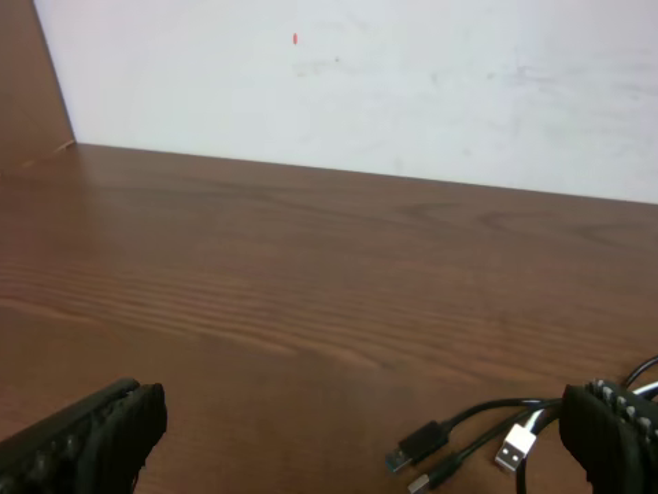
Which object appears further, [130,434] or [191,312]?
[191,312]

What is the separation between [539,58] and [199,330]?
463mm

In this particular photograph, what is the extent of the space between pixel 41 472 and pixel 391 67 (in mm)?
548

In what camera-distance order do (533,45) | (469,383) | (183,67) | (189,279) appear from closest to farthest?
(469,383) → (189,279) → (533,45) → (183,67)

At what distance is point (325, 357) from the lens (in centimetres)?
32.6

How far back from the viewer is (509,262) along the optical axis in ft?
1.407

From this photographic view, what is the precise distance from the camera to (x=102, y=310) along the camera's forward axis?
372mm

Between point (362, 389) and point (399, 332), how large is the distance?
2.50 inches

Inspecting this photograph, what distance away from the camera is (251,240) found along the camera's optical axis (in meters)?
0.465

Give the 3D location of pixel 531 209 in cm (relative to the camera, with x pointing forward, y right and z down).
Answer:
(52.4, 24.7, -4.6)

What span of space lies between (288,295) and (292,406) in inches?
4.53

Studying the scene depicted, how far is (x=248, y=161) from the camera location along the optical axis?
64.7 cm

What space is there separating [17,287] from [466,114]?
500 mm

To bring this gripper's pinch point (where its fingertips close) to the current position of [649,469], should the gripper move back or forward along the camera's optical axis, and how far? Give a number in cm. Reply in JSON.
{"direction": "back", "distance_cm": 3.2}

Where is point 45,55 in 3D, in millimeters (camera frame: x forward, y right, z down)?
(628, -379, -257)

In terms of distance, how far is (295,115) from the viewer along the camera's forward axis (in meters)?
0.599

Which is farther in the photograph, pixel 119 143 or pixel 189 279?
pixel 119 143

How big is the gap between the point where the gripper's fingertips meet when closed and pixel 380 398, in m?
0.212

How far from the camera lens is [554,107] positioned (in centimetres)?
51.2

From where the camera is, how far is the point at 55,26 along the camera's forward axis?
2.025 ft

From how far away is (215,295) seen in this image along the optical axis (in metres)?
0.388

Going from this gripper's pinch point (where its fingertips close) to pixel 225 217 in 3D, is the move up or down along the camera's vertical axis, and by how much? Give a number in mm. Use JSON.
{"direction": "up", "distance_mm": 66}

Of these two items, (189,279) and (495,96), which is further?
(495,96)

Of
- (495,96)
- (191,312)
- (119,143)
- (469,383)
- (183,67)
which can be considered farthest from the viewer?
(119,143)

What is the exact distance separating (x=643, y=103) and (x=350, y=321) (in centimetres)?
43.6

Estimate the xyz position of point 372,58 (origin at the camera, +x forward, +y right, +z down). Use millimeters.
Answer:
(537, 53, -229)

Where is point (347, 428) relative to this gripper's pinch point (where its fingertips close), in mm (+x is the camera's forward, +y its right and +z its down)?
(181, 5, 79)
